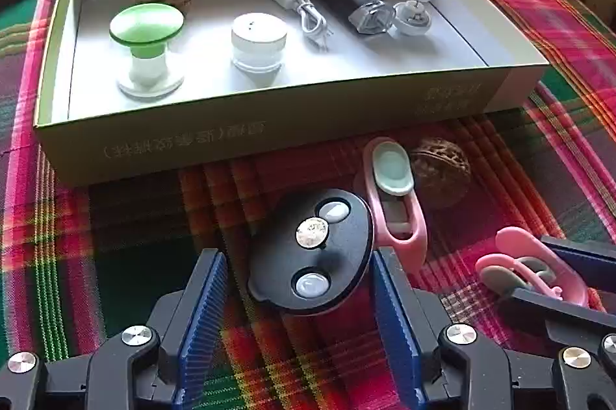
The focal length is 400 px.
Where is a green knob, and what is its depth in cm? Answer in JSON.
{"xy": [147, 40], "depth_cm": 14.8}
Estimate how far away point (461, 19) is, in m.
0.239
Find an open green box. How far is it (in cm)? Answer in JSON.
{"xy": [264, 131], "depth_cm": 14.8}
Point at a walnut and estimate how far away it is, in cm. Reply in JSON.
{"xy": [440, 170], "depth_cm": 14.3}
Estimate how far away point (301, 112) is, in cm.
14.7
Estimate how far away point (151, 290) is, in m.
0.121
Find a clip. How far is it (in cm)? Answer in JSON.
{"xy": [524, 267], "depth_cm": 12.6}
